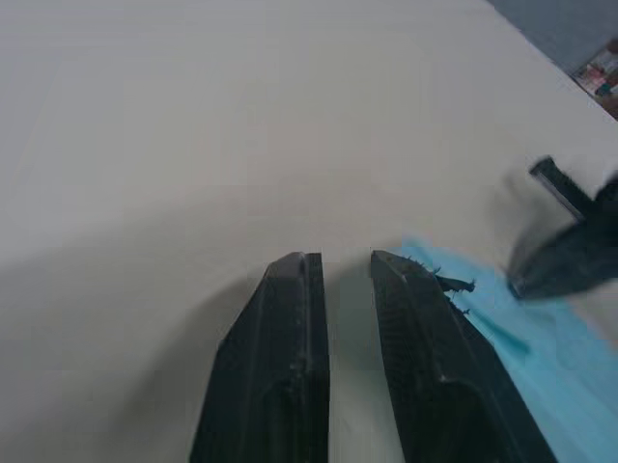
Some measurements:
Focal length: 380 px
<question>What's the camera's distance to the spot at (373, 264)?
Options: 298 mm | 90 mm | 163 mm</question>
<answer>90 mm</answer>
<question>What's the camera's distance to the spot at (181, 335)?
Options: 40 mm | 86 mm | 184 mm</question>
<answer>86 mm</answer>
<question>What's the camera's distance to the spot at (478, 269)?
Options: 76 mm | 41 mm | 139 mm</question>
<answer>139 mm</answer>
